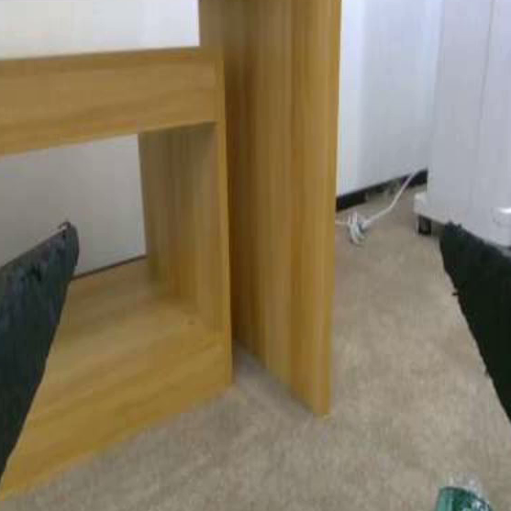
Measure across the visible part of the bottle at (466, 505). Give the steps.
Physical span ≈ 6.6 cm
Endpoints: (436, 504), (491, 506)
Apparent span = √((491 - 436)² + (506 - 504)²) = 55 px
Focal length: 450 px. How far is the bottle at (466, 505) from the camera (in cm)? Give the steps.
Distance = focal length · physical span / apparent span = 450 · 6.6 / 55 = 54.0 cm
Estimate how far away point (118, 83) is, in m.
0.64
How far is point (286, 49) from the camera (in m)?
0.67
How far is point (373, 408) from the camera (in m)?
0.78
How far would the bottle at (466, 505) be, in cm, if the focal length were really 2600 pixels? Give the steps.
Distance = focal length · physical span / apparent span = 2600 · 6.6 / 55 = 312.0 cm
